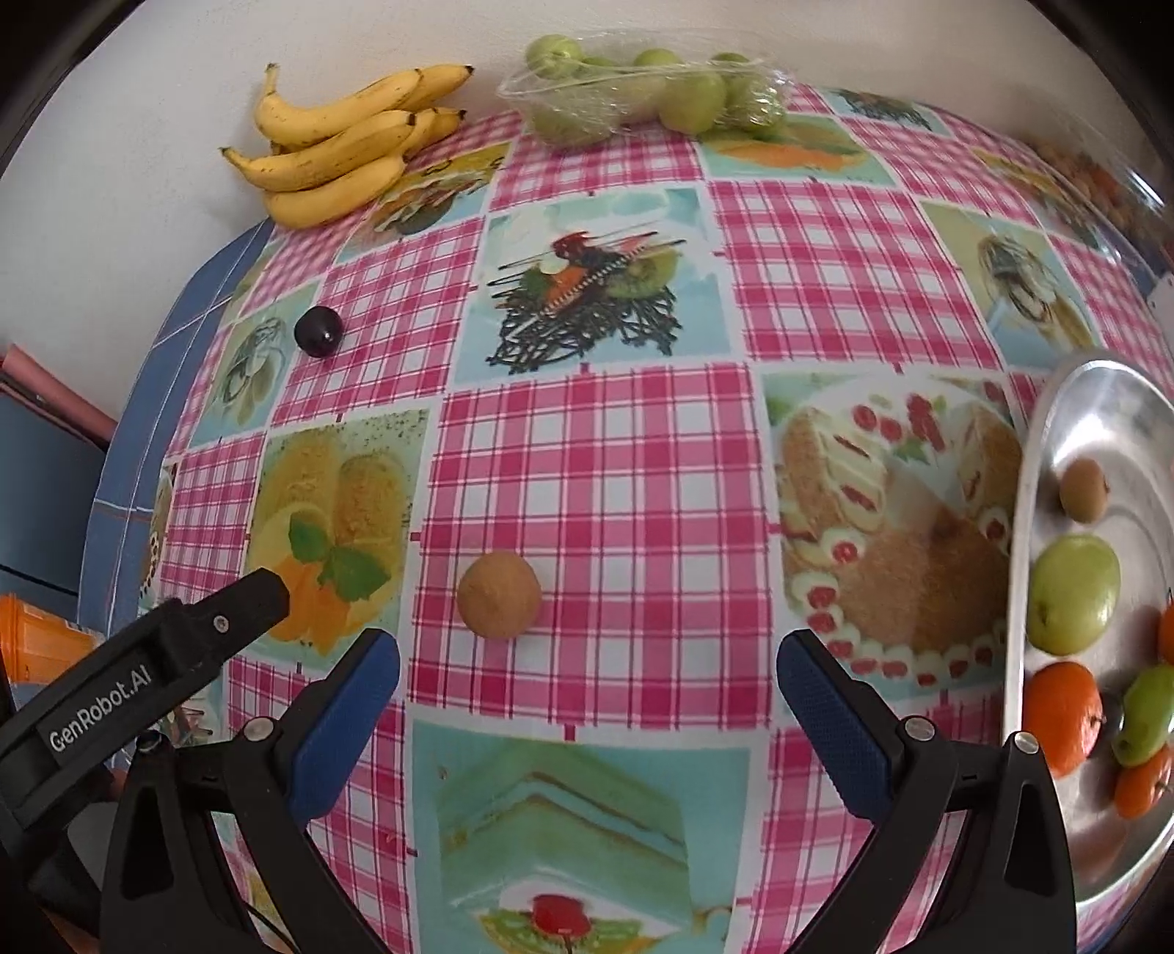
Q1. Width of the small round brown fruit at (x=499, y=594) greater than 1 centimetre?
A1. Yes.

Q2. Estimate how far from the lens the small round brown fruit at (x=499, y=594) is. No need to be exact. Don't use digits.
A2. Thirteen centimetres.

